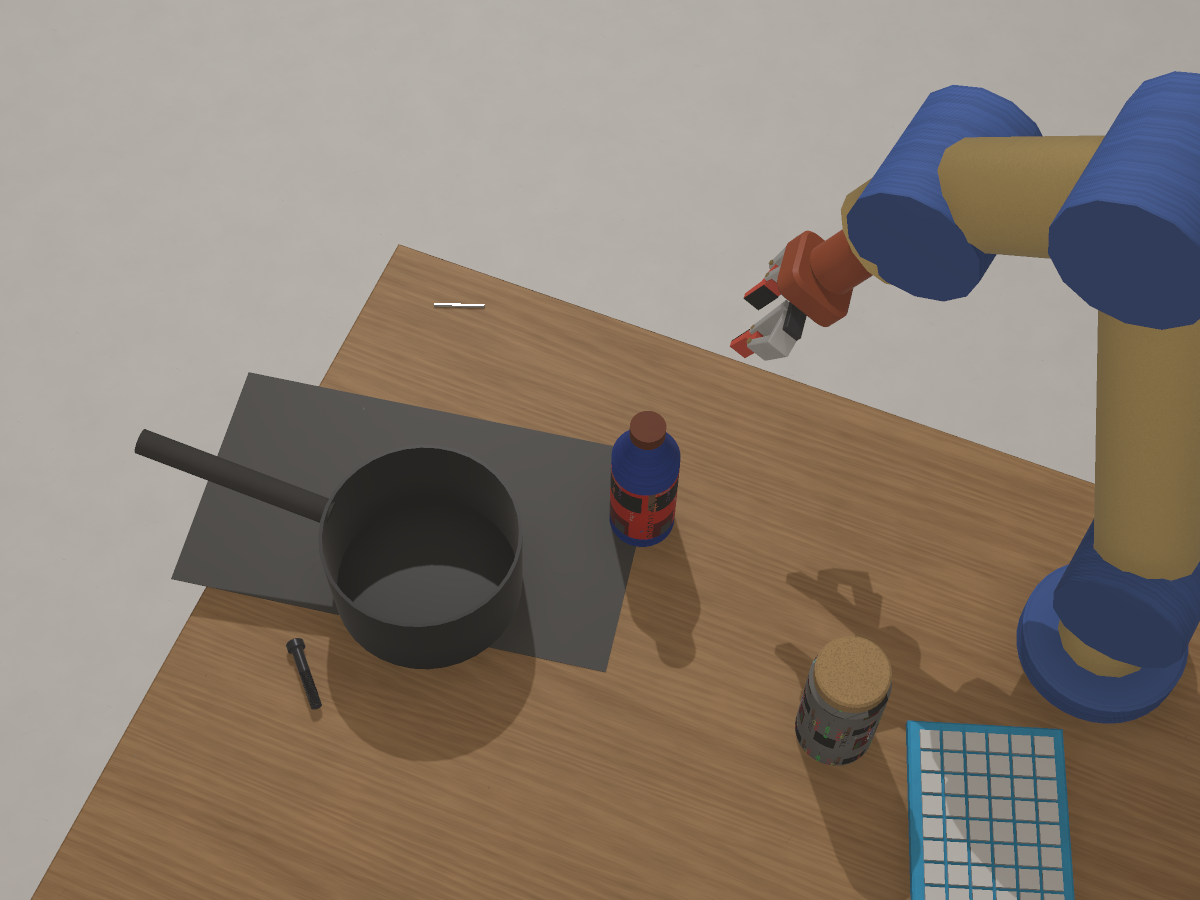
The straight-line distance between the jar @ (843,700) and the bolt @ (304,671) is 46 centimetres.
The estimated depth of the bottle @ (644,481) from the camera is 154 centimetres.
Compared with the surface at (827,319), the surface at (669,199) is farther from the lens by 125 centimetres.
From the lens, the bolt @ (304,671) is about 157 centimetres away.
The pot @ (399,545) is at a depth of 164 centimetres.
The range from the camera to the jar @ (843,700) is 144 centimetres.
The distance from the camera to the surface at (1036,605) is 159 centimetres.
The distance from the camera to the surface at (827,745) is 151 centimetres.
